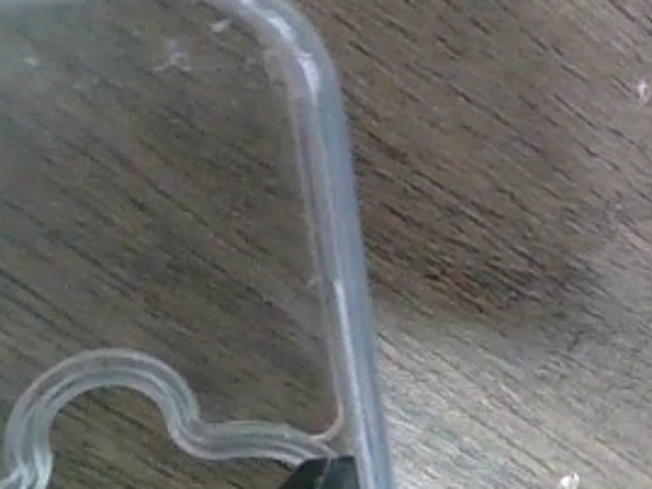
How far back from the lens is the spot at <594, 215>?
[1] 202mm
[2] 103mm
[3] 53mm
2
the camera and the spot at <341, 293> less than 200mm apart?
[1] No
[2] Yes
2
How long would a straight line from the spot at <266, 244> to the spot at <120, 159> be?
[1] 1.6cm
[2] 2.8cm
1
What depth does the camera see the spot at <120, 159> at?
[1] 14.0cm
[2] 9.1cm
2
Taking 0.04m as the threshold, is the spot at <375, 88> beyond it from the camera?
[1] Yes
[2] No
1
